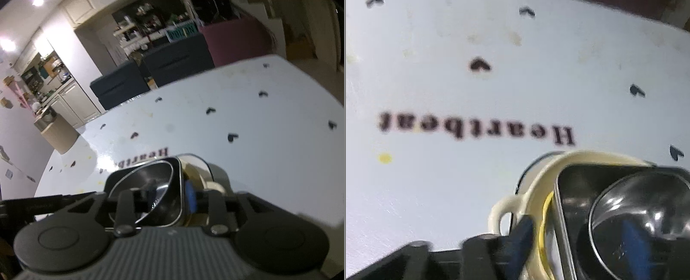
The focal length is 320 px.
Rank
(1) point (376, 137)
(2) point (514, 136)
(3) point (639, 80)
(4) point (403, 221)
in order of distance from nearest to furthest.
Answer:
(4) point (403, 221), (1) point (376, 137), (2) point (514, 136), (3) point (639, 80)

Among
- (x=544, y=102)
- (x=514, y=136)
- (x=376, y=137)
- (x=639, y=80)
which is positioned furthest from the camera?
(x=639, y=80)

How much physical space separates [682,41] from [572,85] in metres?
0.377

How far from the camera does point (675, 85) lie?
50.8 cm

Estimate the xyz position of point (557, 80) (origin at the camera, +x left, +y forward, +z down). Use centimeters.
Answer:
(-5.3, 43.2, -8.1)

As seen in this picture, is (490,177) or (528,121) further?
(528,121)

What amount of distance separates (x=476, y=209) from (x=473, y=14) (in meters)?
0.324

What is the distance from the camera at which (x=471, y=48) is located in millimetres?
432

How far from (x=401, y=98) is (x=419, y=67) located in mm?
56

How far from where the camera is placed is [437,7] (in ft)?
1.554

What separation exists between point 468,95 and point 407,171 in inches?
4.78

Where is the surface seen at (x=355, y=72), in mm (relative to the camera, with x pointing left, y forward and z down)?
(205, 359, -83)

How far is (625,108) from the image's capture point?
0.433 m

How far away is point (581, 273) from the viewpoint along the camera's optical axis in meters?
0.188

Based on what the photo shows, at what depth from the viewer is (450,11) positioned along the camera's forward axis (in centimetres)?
47.6

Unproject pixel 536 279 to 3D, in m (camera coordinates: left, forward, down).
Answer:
(-0.010, 0.205, 0.094)

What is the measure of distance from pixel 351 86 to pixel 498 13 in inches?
10.51

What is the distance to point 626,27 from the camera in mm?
587

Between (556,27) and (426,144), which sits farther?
(556,27)

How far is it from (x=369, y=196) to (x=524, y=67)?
262mm

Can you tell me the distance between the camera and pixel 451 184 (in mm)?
305

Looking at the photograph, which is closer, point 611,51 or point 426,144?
point 426,144

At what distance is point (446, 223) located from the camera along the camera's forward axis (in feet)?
0.918
